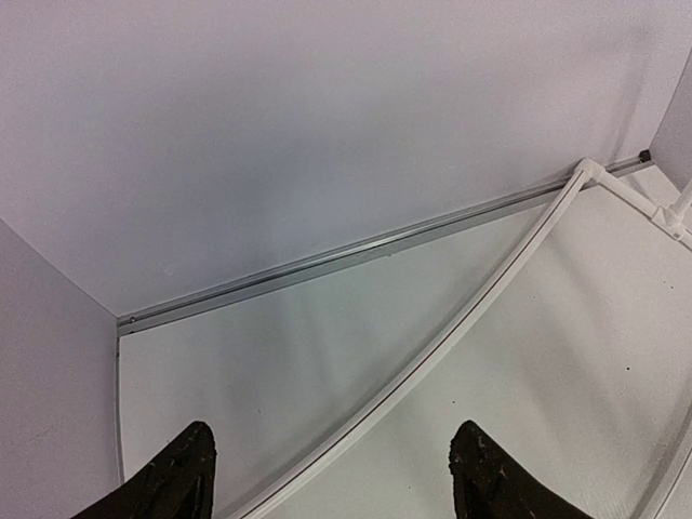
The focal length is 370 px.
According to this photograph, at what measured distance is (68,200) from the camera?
385 mm

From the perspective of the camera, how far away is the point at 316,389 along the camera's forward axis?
46.0 centimetres

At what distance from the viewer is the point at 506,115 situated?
461mm

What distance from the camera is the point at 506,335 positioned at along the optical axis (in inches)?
17.86

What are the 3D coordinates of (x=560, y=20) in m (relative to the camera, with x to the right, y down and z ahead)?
(0.287, -0.299, 0.346)

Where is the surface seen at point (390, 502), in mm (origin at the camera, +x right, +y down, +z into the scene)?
(63, 293, 362)

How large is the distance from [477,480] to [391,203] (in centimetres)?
49.6

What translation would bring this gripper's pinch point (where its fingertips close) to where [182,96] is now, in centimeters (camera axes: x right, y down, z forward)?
(-16.2, -21.4, 24.4)

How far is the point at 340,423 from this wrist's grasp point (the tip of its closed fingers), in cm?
37.3

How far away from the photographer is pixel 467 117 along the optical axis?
0.45 m

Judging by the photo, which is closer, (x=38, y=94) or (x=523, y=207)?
(x=38, y=94)

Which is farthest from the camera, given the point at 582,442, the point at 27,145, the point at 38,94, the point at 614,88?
the point at 614,88

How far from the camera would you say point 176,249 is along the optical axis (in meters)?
0.51

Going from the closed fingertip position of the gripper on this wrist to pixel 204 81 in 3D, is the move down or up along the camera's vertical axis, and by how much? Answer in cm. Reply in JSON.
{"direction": "up", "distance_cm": 22.7}

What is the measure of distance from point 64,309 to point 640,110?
1.06 m

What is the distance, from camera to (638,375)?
0.38m

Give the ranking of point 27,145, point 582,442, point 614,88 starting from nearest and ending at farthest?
point 27,145 → point 582,442 → point 614,88

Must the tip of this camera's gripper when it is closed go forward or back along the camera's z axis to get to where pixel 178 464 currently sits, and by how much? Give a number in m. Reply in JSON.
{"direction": "back", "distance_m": 0.026}

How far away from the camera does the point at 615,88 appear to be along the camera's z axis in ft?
1.48

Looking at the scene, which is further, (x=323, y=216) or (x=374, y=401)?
(x=323, y=216)

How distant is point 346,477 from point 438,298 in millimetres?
270

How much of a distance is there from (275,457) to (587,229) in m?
0.59

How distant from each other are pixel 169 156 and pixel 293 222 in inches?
8.06

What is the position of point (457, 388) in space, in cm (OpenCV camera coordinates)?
(15.3, 17.1, 42.7)

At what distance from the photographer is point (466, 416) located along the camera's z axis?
40.5 cm

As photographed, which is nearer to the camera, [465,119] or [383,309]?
[465,119]

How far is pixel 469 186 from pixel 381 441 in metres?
0.41
